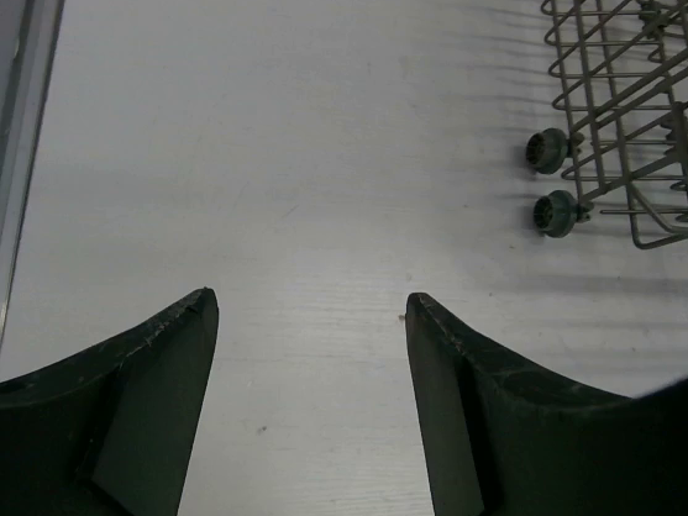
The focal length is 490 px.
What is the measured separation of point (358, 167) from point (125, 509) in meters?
0.304

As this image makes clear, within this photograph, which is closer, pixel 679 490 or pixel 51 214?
pixel 679 490

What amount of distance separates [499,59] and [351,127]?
0.156 m

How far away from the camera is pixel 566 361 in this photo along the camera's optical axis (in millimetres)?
365

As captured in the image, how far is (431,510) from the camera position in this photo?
31.6cm

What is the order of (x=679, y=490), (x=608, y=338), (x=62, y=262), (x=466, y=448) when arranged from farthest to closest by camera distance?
(x=608, y=338) → (x=62, y=262) → (x=466, y=448) → (x=679, y=490)

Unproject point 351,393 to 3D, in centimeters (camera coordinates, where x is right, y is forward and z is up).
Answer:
(0.5, 32.2, -8.9)

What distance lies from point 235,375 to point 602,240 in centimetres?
30.7

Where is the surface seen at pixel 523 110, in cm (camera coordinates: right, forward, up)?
(15.1, 41.1, 12.5)

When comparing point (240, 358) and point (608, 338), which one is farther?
point (608, 338)

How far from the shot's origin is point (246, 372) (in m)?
0.309

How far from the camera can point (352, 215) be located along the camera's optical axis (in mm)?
352

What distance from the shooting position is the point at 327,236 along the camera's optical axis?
1.127 feet

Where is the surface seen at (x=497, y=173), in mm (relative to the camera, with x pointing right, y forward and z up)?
(122, 390, 68)

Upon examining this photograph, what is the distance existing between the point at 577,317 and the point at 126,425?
1.195ft

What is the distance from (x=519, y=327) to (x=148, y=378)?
0.318 m

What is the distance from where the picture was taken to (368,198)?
35.8 centimetres

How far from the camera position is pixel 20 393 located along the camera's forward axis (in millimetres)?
69

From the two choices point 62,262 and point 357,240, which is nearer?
point 62,262

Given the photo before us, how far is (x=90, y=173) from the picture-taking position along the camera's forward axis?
1.033 feet

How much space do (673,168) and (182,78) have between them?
0.421m

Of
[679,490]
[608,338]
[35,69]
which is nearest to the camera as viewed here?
[679,490]

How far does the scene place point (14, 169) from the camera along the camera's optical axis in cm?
31.0
